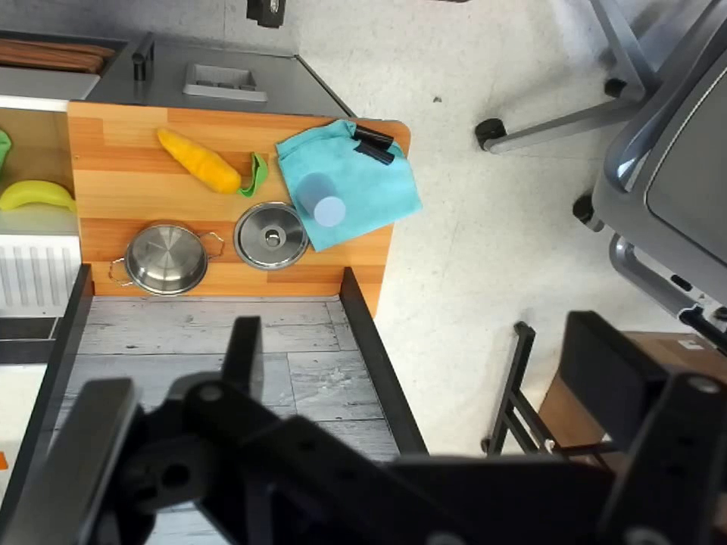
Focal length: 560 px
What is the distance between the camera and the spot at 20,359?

616mm

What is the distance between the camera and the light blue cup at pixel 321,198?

613mm

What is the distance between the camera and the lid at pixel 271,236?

701mm

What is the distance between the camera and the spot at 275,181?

669mm

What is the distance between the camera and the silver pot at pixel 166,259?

683mm

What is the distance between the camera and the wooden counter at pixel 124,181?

628mm

